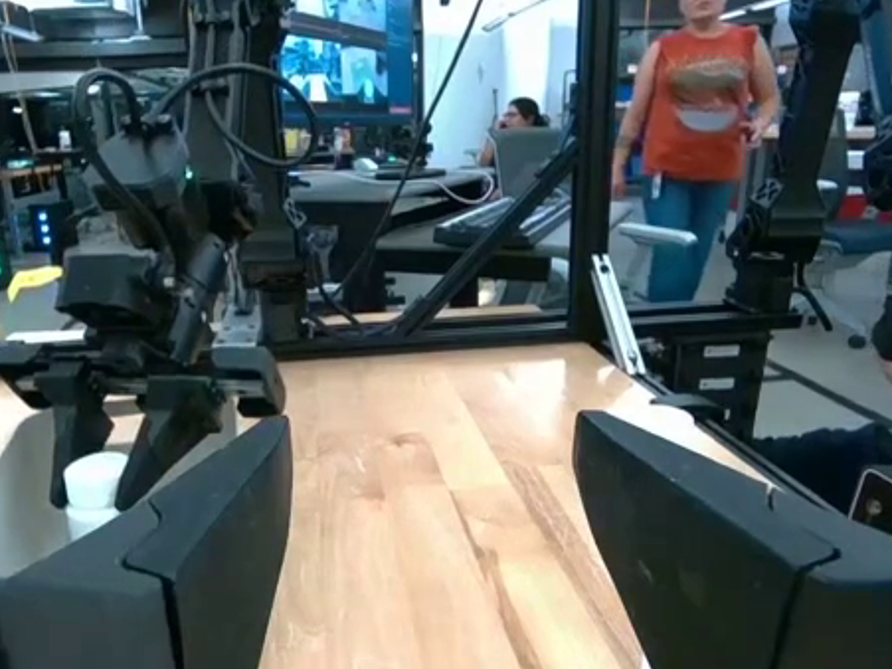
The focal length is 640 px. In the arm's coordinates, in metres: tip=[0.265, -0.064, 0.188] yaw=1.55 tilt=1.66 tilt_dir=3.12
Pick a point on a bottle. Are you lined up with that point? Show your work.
Bottle: pixel (91, 476)
Spot straight below the gripper: below the picture
Offset right in the picture ≈ -0.168 m
Offset up in the picture ≈ 0.217 m
Picture right, in the arm's axes = (cos(yaw), sin(yaw)) = (cos(1.55), sin(1.55)) = (0.021, 1.000)
Picture up, in the arm's axes = (-sin(yaw), cos(yaw)) = (-1.000, 0.021)
Move = offset right * picture right + offset up * picture up = -0.168 * (0.021, 1.000) + 0.217 * (-1.000, 0.021) = (-0.221, -0.163) m
New position = tip + move = (0.265, -0.064) + (-0.221, -0.163) = (0.044, -0.227) m
Length of the move = sqrt((-0.221)^2 + (-0.163)^2) = 0.275 m
Lined up (within 0.02 m)? 0.275 >= 0.02, so no
